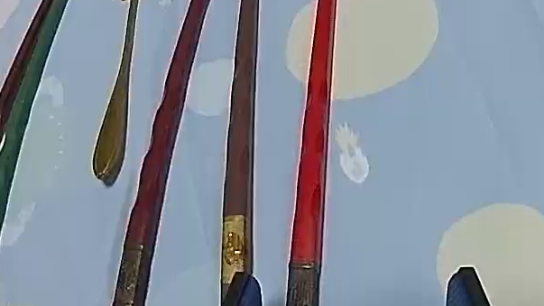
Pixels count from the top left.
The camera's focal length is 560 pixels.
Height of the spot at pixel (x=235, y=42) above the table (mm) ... 0
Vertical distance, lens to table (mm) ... 136
